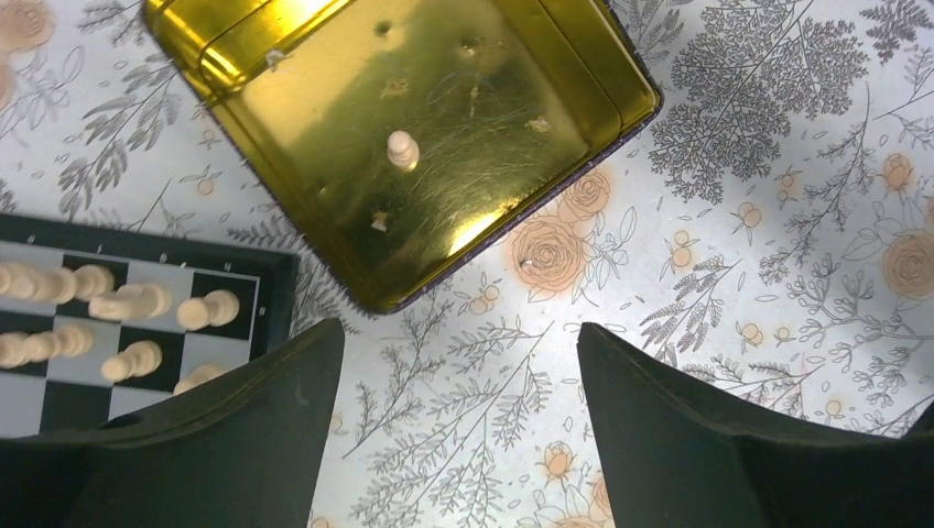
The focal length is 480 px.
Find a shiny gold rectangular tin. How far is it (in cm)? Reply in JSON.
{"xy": [510, 81], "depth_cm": 25.6}
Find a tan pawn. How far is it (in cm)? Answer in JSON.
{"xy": [208, 310], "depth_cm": 21.0}
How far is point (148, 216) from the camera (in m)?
0.250
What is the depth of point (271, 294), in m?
0.239
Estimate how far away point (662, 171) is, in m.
0.267
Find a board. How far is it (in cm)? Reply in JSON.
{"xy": [60, 396], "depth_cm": 23.3}
